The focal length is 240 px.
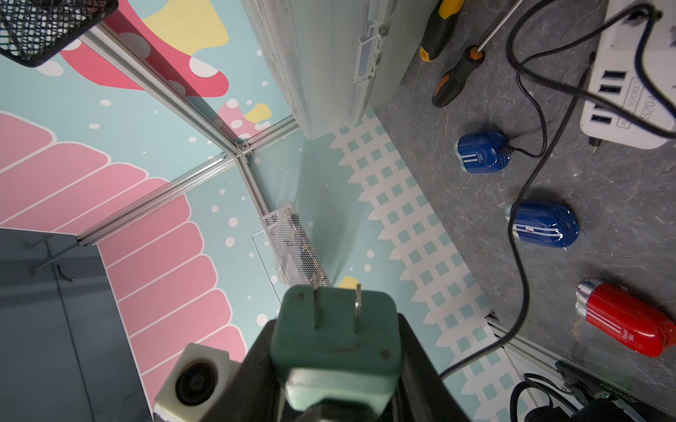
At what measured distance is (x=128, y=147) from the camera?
547mm

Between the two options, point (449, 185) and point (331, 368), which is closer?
point (331, 368)

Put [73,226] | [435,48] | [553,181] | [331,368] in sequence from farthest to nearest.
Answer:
[73,226], [435,48], [553,181], [331,368]

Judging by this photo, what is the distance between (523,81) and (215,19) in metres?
0.467

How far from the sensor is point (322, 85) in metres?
0.325

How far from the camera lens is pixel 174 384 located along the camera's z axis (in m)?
0.140

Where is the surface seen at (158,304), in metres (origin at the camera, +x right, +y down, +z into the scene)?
(-0.523, 0.280, 0.711)

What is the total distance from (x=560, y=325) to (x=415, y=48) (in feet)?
1.555

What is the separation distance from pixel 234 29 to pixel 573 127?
0.520m

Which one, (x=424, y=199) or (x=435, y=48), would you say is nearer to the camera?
(x=435, y=48)

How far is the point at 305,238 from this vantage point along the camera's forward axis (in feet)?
1.863

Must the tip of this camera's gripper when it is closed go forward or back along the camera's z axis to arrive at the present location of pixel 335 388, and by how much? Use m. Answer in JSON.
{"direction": "back", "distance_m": 0.019}

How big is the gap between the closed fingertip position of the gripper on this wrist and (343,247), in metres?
0.613

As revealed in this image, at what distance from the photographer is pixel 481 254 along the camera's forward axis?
1.671ft

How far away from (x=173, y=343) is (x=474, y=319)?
86.4 centimetres

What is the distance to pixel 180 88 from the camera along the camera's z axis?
1.581ft

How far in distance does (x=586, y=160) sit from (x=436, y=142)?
24.6 centimetres

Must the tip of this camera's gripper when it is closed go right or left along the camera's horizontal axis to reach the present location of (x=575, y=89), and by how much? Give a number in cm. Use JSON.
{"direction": "right", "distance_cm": 22.0}

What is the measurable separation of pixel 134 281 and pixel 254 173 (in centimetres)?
48.0

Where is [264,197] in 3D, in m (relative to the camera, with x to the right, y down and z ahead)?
(-0.213, -0.022, 0.743)

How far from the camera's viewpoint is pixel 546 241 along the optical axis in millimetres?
287

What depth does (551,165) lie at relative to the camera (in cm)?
26.9

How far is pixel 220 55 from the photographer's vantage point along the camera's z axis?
465 mm

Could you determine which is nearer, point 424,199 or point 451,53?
point 451,53

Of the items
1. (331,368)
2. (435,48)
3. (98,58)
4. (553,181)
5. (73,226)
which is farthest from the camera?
(73,226)

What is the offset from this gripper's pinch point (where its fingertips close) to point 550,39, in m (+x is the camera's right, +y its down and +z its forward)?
(0.198, -0.191, 0.120)

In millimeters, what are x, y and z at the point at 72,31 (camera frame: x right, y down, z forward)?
(-203, -125, 183)
